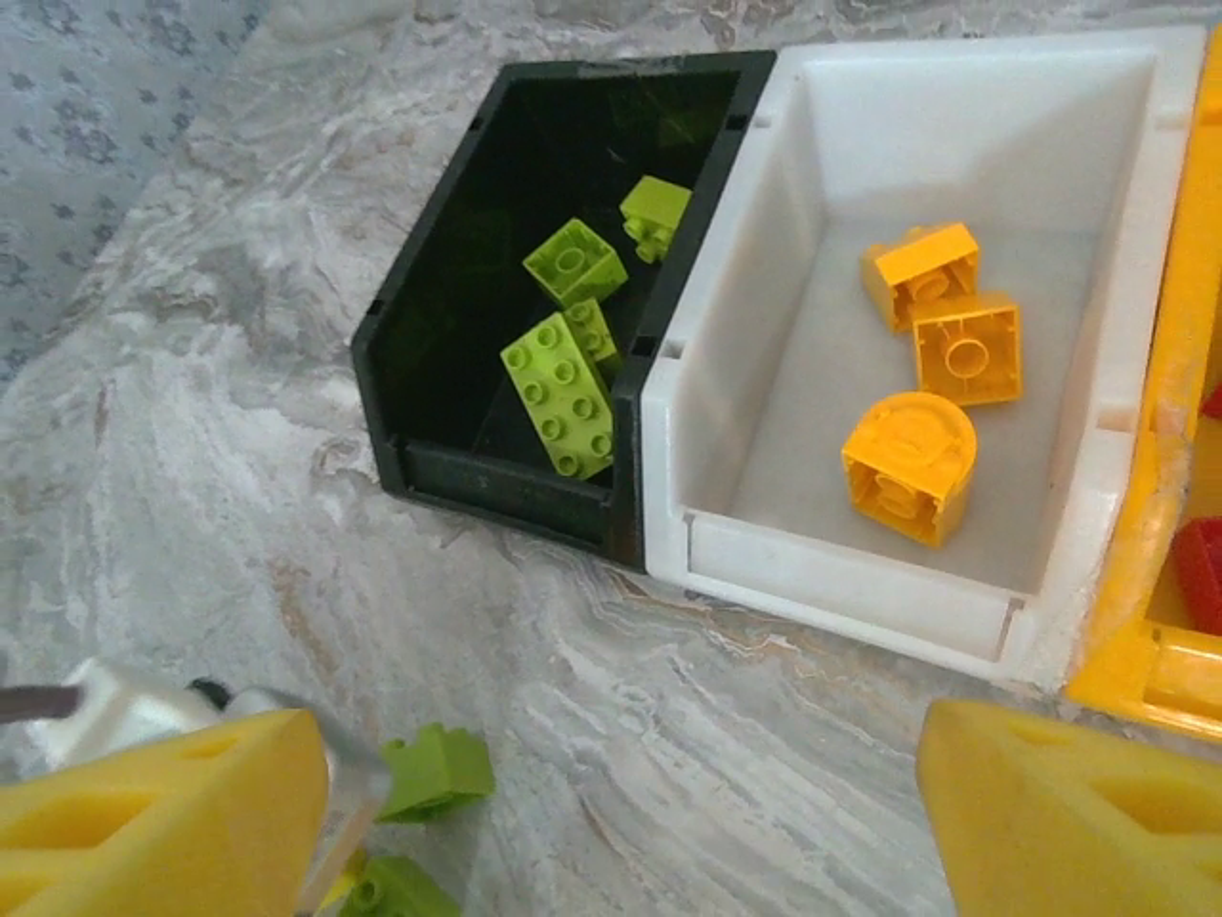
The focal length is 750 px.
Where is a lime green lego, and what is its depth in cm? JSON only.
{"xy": [558, 383], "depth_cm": 29.1}
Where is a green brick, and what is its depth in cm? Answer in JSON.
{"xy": [655, 205], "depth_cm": 30.7}
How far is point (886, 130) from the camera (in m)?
0.257
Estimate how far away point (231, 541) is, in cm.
36.3
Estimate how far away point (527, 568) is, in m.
0.298
